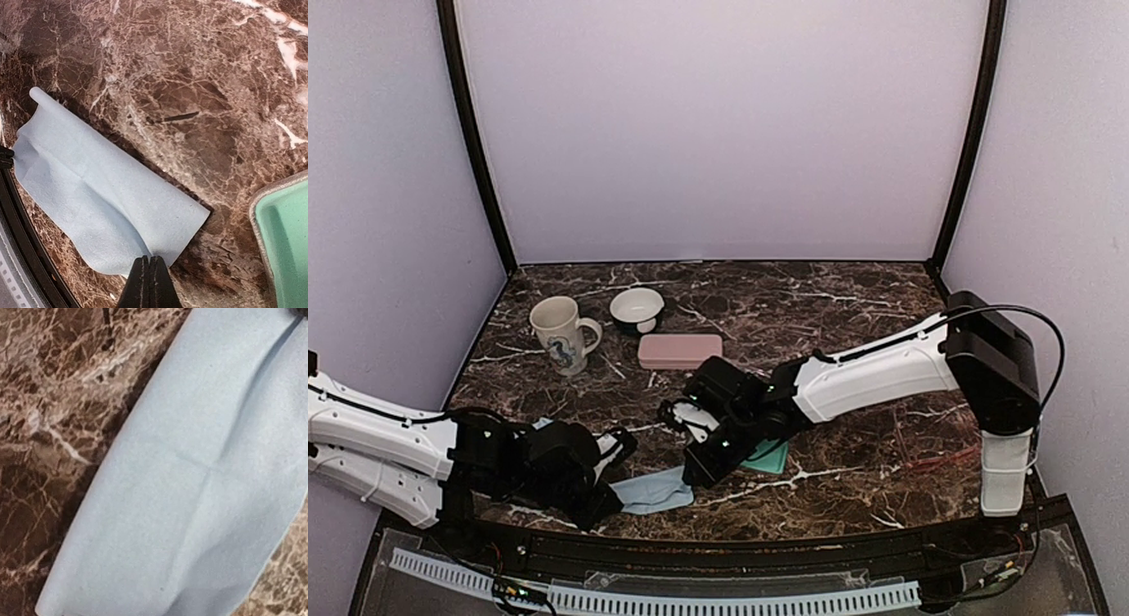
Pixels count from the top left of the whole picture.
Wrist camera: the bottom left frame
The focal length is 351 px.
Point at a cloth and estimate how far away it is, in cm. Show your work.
Position in the image: (208, 467)
Opposite edges: (121, 427), (289, 526)
Span in the image = sqrt((289 - 121)^2 + (526 - 427)^2) = 195 px
Actual span: about 6.3 cm
Depth = focal length * actual span / span in the image = 351 * 6.3 / 195 = 11.3 cm
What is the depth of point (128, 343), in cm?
11.2
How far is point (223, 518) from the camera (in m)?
0.109
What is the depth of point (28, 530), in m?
0.102
